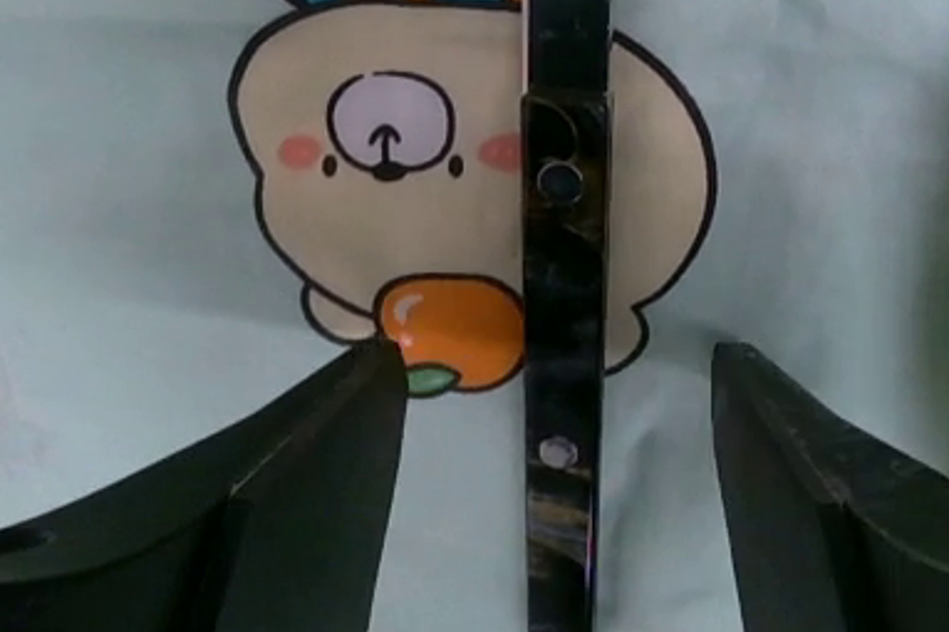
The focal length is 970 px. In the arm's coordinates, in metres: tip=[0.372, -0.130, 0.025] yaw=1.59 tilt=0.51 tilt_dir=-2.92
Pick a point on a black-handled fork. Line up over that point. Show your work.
Black-handled fork: pixel (558, 266)
Spot straight below the gripper: (551, 360)
Offset right in the picture ≈ 0.002 m
Offset up in the picture ≈ 0.016 m
Picture right, in the arm's axes = (cos(yaw), sin(yaw)) = (cos(1.59), sin(1.59)) = (-0.019, 1.000)
Picture up, in the arm's axes = (-sin(yaw), cos(yaw)) = (-1.000, -0.019)
Move = offset right × picture right + offset up × picture up = 0.002 × (-0.019, 1.000) + 0.016 × (-1.000, -0.019) = (-0.016, 0.002) m
Goal = tip + move = (0.372, -0.130) + (-0.016, 0.002) = (0.356, -0.128) m
Length of the move = √((-0.016)² + 0.002²) = 0.016 m
Lined up to begin with (within 0.02 m)? 0.016 < 0.02, so yes
